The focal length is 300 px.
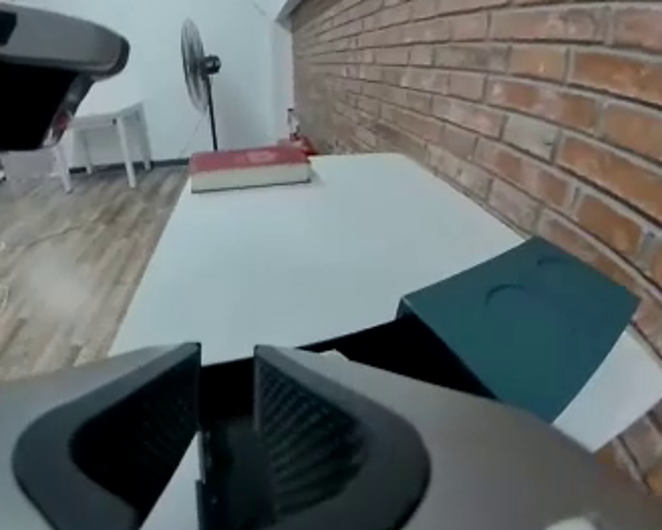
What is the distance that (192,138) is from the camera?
8.796 ft

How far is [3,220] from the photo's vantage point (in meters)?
1.597

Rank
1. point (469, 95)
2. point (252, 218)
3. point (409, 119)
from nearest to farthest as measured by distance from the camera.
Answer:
point (252, 218) < point (469, 95) < point (409, 119)

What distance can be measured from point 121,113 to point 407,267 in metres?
2.746

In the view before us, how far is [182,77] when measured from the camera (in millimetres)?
2297

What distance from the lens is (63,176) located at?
2.145m

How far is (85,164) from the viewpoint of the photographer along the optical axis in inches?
98.23

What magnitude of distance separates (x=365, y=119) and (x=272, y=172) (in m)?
0.655

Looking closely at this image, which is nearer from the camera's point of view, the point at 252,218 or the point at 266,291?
the point at 266,291

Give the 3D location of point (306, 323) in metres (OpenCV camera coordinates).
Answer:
(-0.025, 0.064, 0.343)

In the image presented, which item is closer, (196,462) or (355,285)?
(196,462)

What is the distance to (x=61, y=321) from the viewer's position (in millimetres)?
1069

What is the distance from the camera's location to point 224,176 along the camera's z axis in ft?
1.956

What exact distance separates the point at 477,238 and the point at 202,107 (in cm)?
276.5

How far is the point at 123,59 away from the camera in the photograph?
11.3 centimetres

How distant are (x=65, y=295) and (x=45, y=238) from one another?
0.801 metres

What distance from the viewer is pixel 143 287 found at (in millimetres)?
347

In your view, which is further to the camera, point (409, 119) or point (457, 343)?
point (409, 119)

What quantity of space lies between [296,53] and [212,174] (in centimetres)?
222.5

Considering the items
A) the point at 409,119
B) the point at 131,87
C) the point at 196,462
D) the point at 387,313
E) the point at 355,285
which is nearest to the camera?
the point at 196,462

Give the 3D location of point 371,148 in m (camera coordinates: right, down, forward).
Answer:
(0.164, -0.424, 1.108)

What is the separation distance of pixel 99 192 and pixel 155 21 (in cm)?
177.3

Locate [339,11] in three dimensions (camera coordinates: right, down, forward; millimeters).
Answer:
(114, -1129, 1124)
